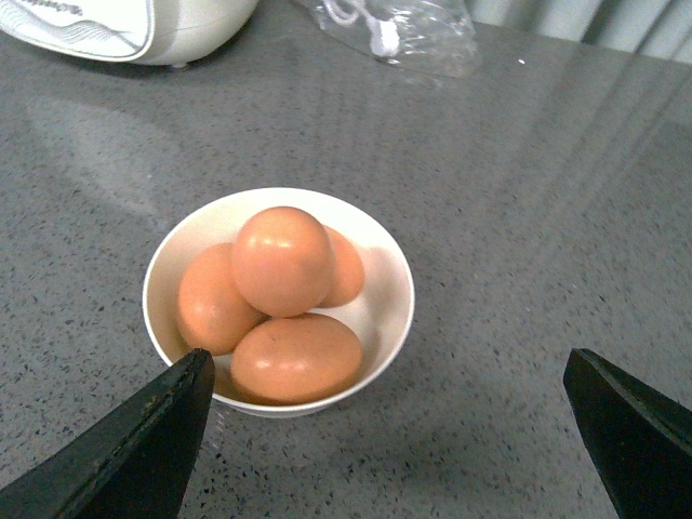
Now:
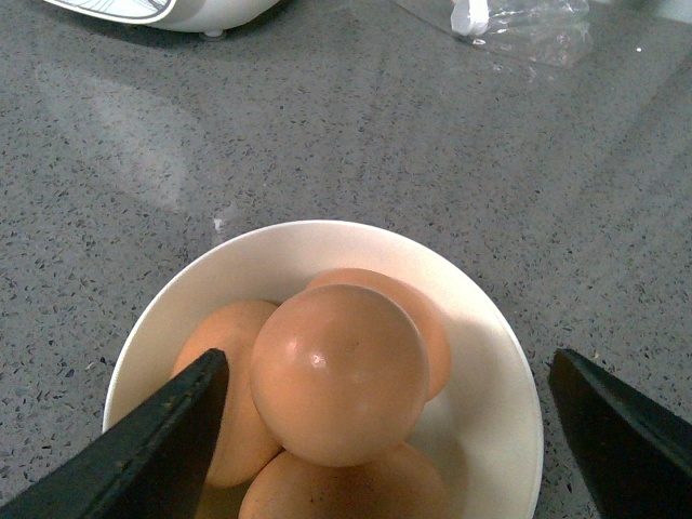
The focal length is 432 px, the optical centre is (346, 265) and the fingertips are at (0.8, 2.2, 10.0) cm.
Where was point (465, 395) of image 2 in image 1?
[376, 296]
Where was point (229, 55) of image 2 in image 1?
[194, 82]
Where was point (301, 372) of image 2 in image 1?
[259, 254]
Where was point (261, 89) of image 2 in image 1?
[221, 106]
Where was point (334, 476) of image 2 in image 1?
[286, 326]
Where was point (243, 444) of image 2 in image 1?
[229, 318]
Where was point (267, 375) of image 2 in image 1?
[240, 262]
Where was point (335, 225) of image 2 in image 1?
[282, 190]
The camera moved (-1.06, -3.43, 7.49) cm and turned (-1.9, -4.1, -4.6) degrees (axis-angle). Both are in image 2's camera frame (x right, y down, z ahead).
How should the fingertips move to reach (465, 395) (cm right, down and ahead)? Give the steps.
Same point in image 1: (376, 296)
Lens distortion: small
Corrected for the turn = (376, 296) rotated by (1.9, 4.1, 4.6) degrees = (405, 285)
Disparity in y = 285 − 395 = -110 px
Pixels from centre = 285 − 265 = 20 px
Depth = (focal length × move down − pixels from centre × move ahead) ÷ disparity = (432 × (-3.43) − 20 × 7.49) ÷ (-110) = (-1481.76 − 149.8) ÷ (-110) = -1631.56 ÷ (-110) = 14.8 cm
Right of the camera = (x − centre x) × depth ÷ focal length = (465 − 346) × 14.8 ÷ 432 = 4.1 cm
Down from the camera = (y − centre y) × depth ÷ focal length = (395 − 265) × 14.8 ÷ 432 = 4.5 cm
From the fingertips = (right, down, depth) − fingertips = (4.1, 4.5, 14.8) − (0.8, 2.2, 10.0) = (3.3, 2.3, 4.8) cm
Between the fingers? no
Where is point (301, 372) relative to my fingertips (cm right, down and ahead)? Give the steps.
Same point in image 1: (259, 254)
Lens distortion: small
Corrected for the turn = (259, 254) rotated by (1.9, 4.1, 4.6) degrees = (292, 234)
Disparity in y = 234 − 372 = -138 px
Pixels from centre = 234 − 265 = -31 px
Depth = (focal length × move down − pixels from centre × move ahead) ÷ disparity = (432 × (-3.43) − (-31) × 7.49) ÷ (-138) = (-1481.76 − (-232.19)) ÷ (-138) = -1249.57 ÷ (-138) = 9.1 cm
Right of the camera = (x − centre x) × depth ÷ focal length = (301 − 346) × 9.1 ÷ 432 = -0.9 cm
Down from the camera = (y − centre y) × depth ÷ focal length = (372 − 265) × 9.1 ÷ 432 = 2.3 cm
From the fingertips = (right, down, depth) − fingertips = (-0.9, 2.3, 9.1) − (0.8, 2.2, 10.0) = (-1.7, 0.1, -0.9) cm
Between the fingers? yes
